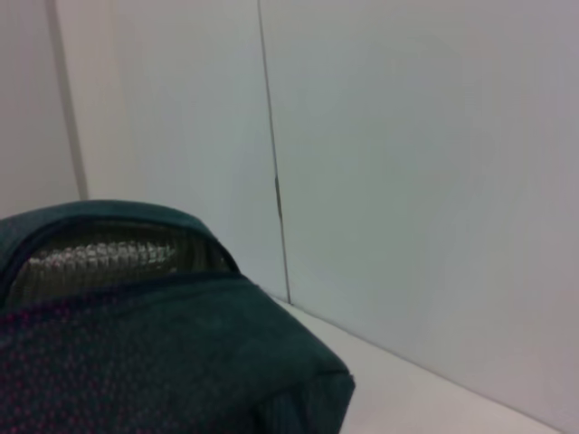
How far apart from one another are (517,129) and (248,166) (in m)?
0.294

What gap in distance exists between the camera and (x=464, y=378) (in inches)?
16.05

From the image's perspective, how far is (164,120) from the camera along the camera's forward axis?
0.686 meters

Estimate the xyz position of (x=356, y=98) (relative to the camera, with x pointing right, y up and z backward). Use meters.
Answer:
(0.046, 0.091, -0.413)

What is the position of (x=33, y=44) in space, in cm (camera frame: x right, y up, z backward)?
(-55.1, 36.6, -116.1)

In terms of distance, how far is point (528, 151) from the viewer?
320mm

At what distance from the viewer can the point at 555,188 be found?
1.032 feet

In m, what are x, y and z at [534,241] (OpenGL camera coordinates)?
(0.144, -0.014, -0.334)

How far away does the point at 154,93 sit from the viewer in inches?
27.14

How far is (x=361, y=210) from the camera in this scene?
441 mm

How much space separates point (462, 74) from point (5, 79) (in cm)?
109.5

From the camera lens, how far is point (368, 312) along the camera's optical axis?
47.1cm

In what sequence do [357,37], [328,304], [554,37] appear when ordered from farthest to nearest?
[328,304] → [357,37] → [554,37]

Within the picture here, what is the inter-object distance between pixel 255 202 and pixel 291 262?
74 mm

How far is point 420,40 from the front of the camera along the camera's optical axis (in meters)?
0.357

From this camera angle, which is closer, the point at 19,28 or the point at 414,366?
the point at 414,366

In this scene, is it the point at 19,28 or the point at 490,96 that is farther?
the point at 19,28

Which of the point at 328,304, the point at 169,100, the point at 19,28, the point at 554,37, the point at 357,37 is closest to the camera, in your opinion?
the point at 554,37

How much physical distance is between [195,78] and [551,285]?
1.369ft

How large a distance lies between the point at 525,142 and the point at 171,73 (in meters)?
0.440

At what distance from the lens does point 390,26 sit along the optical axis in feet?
1.220

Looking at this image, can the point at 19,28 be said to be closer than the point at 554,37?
No

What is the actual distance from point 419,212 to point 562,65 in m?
0.138
